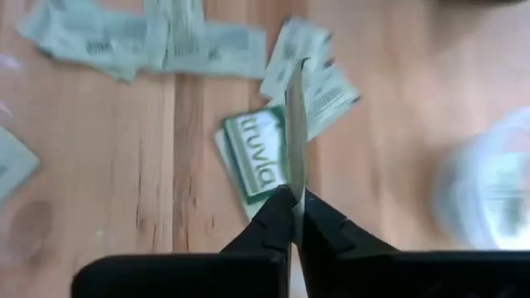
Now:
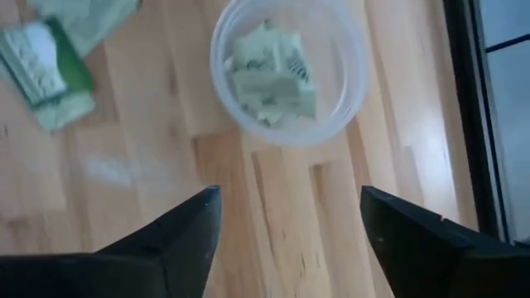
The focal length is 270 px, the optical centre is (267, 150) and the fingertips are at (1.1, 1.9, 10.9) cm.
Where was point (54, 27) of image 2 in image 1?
[280, 119]
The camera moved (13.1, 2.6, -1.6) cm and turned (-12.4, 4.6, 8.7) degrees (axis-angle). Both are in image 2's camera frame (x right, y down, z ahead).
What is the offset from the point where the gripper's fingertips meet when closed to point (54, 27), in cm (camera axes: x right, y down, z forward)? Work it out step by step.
Same point in image 1: (280, 119)
Lens distortion: small
Without the rotation = (280, 119) rotated by (12.4, -4.6, -8.7) degrees = (249, 57)
Parallax in x = 249 - 54 = 195 px
Pixels from centre = 249 - 267 = -18 px
Depth = (focal length * move right - pixels from centre * move ahead) / parallax = (270 * 13.1 - (-18) * (-1.6)) / 195 = (3537 - 28.8) / 195 = 3508.2 / 195 = 18.0 cm
Right of the camera ≈ -14.4 cm
Down from the camera ≈ -8.3 cm
Offset = (right, down, depth) - fingertips = (-14.4, -8.3, 18.0) - (1.1, 1.9, 10.9) = (-15.5, -10.2, 7.1) cm
If I closed now, would that point be between the fingertips? no
